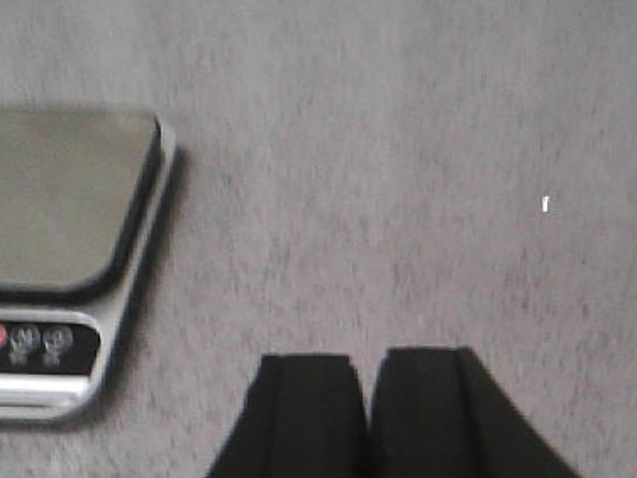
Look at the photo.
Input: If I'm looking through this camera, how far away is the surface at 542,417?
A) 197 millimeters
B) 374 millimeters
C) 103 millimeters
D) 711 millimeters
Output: B)
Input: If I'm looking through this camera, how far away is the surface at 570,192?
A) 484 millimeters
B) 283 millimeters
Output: A)
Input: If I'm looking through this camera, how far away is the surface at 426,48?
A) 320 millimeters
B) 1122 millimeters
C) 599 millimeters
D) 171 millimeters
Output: C)
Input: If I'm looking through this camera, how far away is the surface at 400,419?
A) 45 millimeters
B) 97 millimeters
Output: B)
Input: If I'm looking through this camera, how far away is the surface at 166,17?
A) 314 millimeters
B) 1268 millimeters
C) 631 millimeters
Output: C)
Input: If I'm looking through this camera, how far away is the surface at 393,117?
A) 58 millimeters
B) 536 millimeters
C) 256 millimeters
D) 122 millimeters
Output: B)
